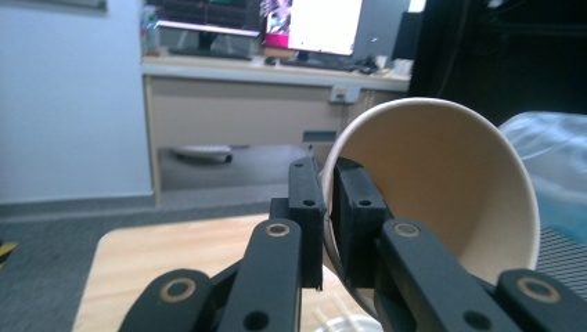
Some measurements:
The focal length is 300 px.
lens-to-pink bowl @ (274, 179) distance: not in view
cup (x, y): (442, 201)
